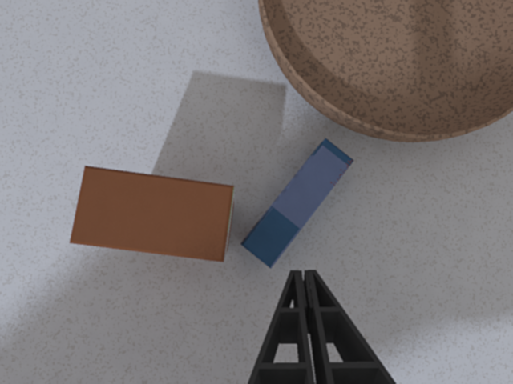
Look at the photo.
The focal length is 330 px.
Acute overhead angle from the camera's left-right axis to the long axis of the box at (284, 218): 51 deg
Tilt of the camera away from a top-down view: 8 deg
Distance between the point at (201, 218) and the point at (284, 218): 2.1in
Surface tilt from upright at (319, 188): 90 deg
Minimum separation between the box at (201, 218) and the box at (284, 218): 0.2in
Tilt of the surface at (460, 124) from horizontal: 63 deg
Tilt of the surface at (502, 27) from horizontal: 53 deg
